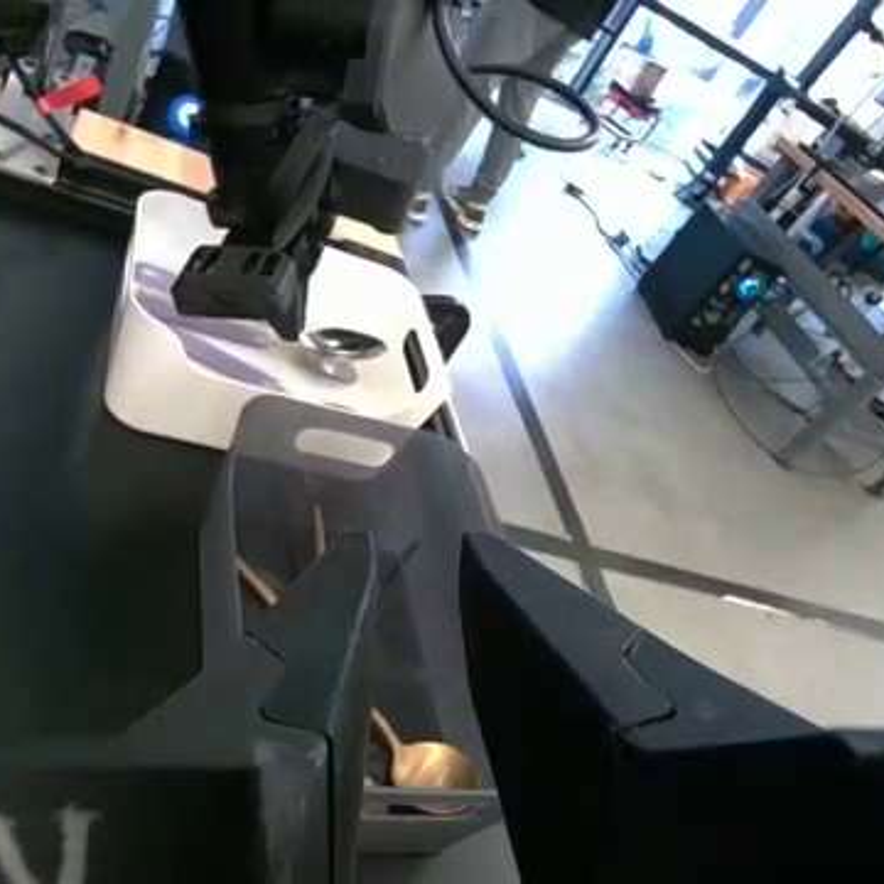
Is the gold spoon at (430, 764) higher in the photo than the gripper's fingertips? No
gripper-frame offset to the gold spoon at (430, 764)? Right 2.1 centimetres, down 21.5 centimetres, forward 19.7 centimetres
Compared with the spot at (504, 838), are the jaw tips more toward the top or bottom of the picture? Top
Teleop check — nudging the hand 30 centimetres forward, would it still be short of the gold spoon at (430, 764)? No
